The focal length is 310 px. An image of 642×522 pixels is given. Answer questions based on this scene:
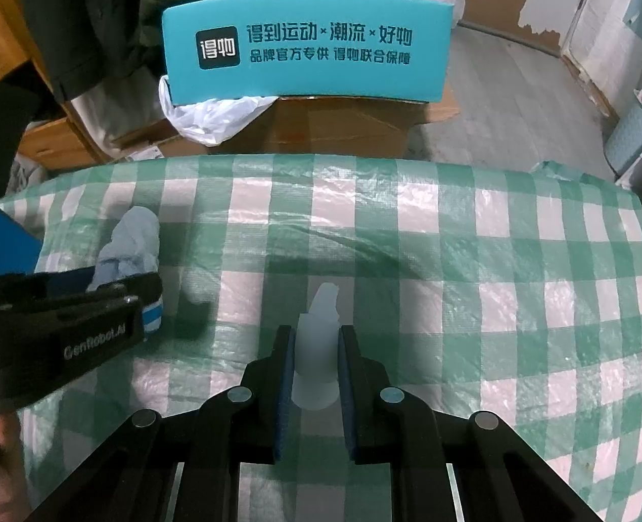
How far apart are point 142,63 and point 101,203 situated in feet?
1.02

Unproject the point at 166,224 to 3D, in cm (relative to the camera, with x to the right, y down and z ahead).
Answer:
(-11.7, -2.8, 21.4)

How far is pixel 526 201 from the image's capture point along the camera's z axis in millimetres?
205

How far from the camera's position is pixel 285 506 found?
0.15 meters

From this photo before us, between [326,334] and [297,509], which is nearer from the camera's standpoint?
[326,334]

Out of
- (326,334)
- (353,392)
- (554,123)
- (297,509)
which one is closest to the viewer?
(353,392)

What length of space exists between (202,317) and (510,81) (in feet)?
4.06

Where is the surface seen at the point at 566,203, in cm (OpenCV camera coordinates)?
(21.1, -4.8, 20.3)

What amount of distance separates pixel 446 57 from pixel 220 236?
325 millimetres

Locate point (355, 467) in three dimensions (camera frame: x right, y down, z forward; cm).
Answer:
(2.2, 12.9, 16.3)

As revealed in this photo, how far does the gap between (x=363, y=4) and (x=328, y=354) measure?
0.34 metres

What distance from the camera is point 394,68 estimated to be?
1.010 ft

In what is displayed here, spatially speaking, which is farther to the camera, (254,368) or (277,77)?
(277,77)

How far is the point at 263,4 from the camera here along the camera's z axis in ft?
0.81

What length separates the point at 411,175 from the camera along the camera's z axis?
0.694ft

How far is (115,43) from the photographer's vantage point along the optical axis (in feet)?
0.99

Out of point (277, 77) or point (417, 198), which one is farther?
point (277, 77)

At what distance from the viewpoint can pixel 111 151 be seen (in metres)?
0.60

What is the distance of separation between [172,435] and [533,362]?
22.5 centimetres

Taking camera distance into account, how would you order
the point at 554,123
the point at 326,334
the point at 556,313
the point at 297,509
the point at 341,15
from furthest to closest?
the point at 554,123 → the point at 341,15 → the point at 556,313 → the point at 297,509 → the point at 326,334

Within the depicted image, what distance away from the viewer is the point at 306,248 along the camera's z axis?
209 millimetres

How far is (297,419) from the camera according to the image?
176 millimetres

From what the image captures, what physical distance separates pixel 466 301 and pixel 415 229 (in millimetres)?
61
